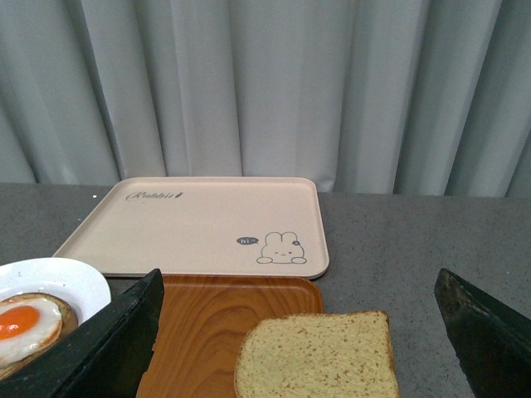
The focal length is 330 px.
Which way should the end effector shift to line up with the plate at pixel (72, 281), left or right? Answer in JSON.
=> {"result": "left"}
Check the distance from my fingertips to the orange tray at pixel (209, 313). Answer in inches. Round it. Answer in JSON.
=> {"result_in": 12}
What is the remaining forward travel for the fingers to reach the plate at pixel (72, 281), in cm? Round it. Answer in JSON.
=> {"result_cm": 22}
